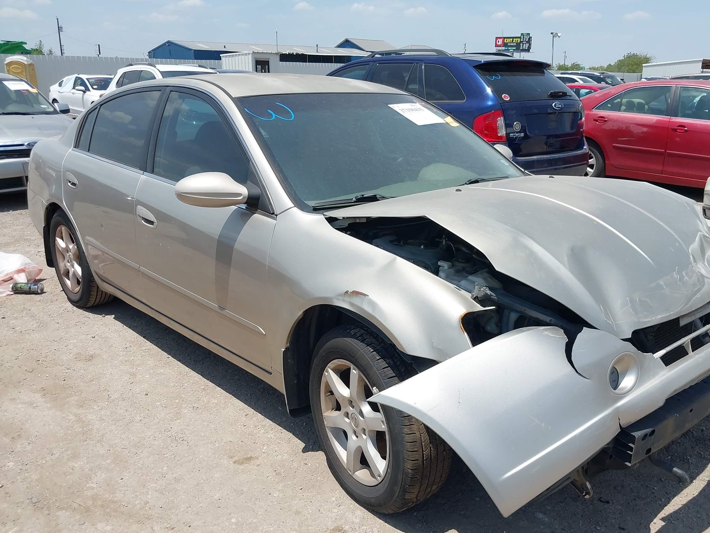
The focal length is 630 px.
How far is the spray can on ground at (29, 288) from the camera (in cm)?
528.5
